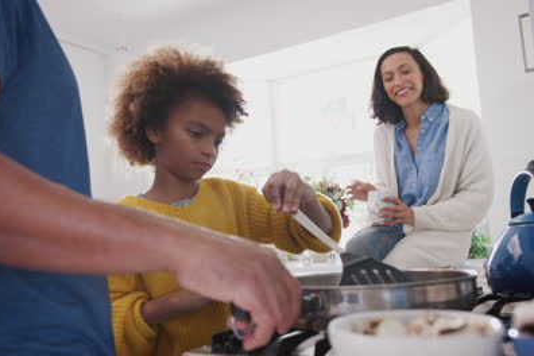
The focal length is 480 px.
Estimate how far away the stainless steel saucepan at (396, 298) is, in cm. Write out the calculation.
Edge pixels: (301, 303), (477, 290)
Actual size ≈ 19.0 cm
Apparent size = √((477 - 301)² + (303 - 290)²) = 176 px
Depth = focal length · actual size / apparent size = 480 · 19.0 / 176 = 51.8 cm
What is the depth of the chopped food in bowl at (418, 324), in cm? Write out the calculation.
Edge pixels: (363, 327), (488, 327)
Actual size ≈ 9.8 cm
Apparent size = 488 - 363 = 125 px
Depth = focal length · actual size / apparent size = 480 · 9.8 / 125 = 37.6 cm
